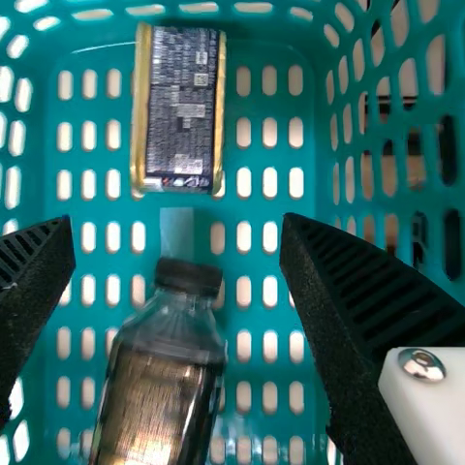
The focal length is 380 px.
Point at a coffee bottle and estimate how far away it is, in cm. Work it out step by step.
Location: (163, 377)
Edge pixels: (110, 357), (222, 380)
Size in pixels = √((222 − 110)² + (380 − 357)²) = 114 px
Actual size ≈ 6.2 cm
Depth = focal length × actual size ÷ size in pixels = 380 × 6.2 ÷ 114 = 20.7 cm
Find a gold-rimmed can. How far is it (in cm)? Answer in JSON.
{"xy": [180, 107], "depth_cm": 21.9}
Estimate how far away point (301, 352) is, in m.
0.258
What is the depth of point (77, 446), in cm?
26.9
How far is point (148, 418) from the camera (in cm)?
19.2
